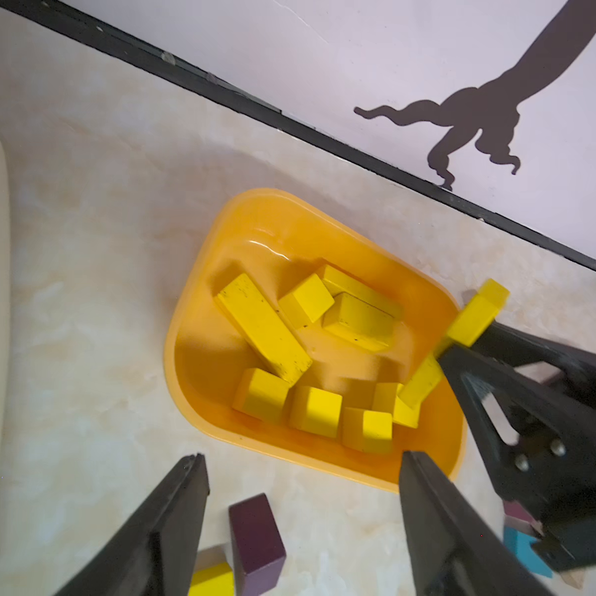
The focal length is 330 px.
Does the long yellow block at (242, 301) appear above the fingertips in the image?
Yes.

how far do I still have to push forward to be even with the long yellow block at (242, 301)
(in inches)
Around 6.5in.

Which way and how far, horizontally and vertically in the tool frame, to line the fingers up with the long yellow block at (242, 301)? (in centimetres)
4.6cm to the left, 4.0cm down.

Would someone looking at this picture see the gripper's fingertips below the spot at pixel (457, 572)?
No.

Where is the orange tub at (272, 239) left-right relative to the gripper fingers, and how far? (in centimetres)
2.5cm to the left.

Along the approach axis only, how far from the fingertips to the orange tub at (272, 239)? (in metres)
Around 0.215m.

